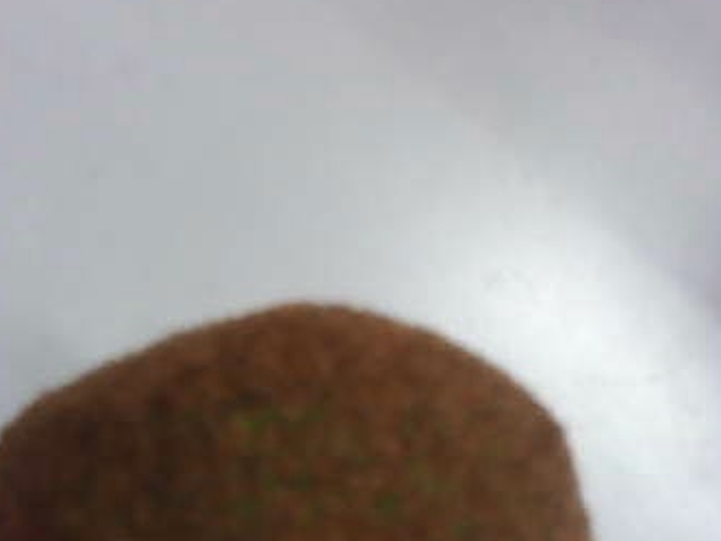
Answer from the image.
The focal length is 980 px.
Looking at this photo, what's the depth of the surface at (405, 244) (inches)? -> Somewhere near 7.2 in.
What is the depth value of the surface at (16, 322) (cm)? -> Depth: 17.3 cm.
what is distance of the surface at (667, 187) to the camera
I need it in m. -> Around 0.189 m.
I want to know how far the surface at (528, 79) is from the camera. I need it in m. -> Somewhere near 0.189 m.
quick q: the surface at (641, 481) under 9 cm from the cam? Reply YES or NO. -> NO
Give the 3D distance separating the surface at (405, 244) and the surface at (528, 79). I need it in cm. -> Looks like 4.0 cm.
